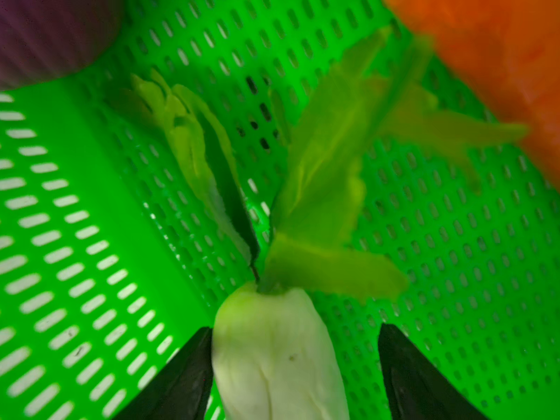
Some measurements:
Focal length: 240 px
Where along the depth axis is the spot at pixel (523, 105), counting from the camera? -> I'd estimate 7.8 centimeters.
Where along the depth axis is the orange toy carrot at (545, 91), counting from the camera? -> I'd estimate 7.3 centimeters.
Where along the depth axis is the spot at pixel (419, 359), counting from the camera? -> I'd estimate 7.1 centimeters.
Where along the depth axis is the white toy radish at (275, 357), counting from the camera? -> I'd estimate 8.2 centimeters.
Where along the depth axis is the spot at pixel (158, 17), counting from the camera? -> I'd estimate 10.1 centimeters.
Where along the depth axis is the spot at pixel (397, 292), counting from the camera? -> I'd estimate 11.1 centimeters.
